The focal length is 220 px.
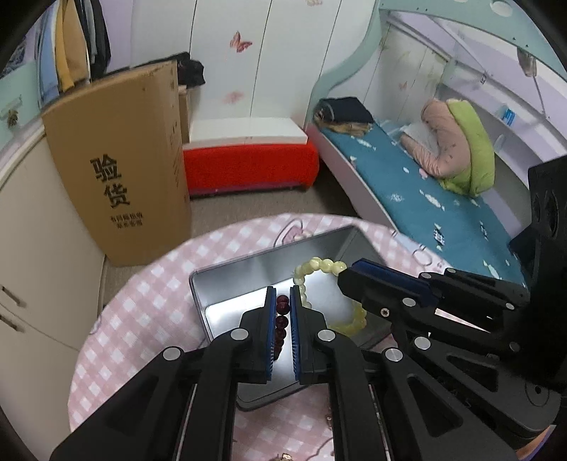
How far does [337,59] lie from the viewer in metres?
1.017

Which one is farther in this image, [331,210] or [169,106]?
[331,210]

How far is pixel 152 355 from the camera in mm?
146

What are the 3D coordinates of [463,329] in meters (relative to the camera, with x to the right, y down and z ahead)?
(0.075, 0.039, 0.063)

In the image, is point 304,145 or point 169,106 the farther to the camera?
point 304,145

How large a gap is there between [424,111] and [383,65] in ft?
1.432

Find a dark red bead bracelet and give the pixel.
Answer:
(281, 320)

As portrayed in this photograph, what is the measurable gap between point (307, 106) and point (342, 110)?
29.1 cm

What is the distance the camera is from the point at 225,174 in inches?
43.97

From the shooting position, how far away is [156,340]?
156 millimetres

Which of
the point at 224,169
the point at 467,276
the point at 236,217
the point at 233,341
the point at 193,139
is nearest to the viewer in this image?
the point at 233,341

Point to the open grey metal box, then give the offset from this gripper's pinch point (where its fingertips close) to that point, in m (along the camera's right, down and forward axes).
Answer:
(245, 276), offset (-0.031, -0.005, 0.038)

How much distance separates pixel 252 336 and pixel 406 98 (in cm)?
197.4

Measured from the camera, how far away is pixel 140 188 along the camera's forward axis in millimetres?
626

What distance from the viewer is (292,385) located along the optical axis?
5.95 inches

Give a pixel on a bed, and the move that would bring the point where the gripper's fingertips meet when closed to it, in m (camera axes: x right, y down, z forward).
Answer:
(418, 188), offset (0.697, -0.294, 0.839)

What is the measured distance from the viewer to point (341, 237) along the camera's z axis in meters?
0.192

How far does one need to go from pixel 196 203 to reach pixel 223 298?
3.795 feet

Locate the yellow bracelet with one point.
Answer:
(319, 266)

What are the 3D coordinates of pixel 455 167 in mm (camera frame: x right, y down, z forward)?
(1009, -419, 958)

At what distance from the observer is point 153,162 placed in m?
0.577
